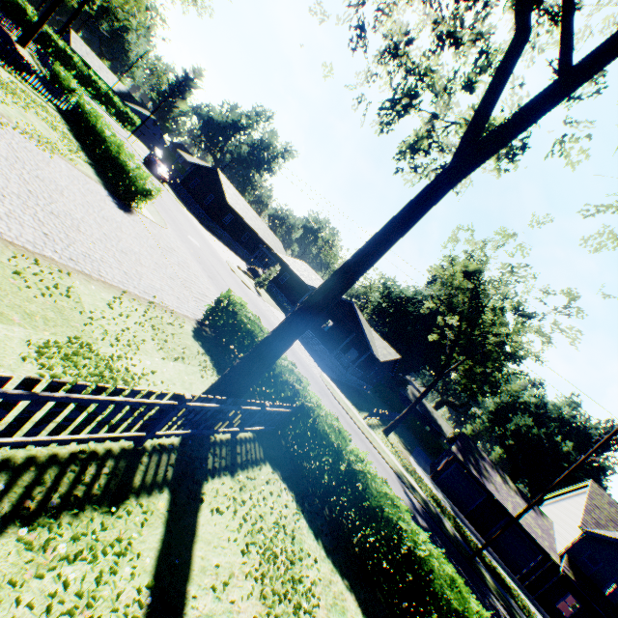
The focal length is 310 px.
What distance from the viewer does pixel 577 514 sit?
2819 centimetres

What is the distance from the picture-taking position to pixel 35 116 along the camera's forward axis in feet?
54.0

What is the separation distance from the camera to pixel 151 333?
8.91 metres

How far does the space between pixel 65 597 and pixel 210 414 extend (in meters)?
4.07

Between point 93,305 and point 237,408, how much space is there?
14.6 ft

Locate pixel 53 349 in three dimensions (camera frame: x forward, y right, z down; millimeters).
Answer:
(5703, -4714, 740)

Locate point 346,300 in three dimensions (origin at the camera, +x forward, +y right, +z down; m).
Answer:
(33.81, 4.07, -0.90)

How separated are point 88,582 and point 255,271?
37.7 meters

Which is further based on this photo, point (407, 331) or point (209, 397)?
point (407, 331)

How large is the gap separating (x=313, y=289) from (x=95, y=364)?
30.7m

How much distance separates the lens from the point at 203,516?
5.53 metres

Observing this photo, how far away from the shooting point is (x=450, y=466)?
30.3m

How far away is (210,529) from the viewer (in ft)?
17.8

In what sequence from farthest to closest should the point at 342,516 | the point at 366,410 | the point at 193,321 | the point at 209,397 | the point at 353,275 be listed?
1. the point at 366,410
2. the point at 193,321
3. the point at 342,516
4. the point at 353,275
5. the point at 209,397

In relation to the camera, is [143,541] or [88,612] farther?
[143,541]

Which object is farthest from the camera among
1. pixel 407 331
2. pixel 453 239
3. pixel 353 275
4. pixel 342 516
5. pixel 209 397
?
pixel 407 331

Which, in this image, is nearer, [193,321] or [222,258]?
[193,321]

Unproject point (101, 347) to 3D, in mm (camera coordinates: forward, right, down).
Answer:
(6766, -4535, 835)

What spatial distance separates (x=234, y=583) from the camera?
5.00 m

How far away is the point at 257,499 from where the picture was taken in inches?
277

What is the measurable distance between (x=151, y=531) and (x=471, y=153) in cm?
903

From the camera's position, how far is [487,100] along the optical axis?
276 inches

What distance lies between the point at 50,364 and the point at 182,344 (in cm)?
468
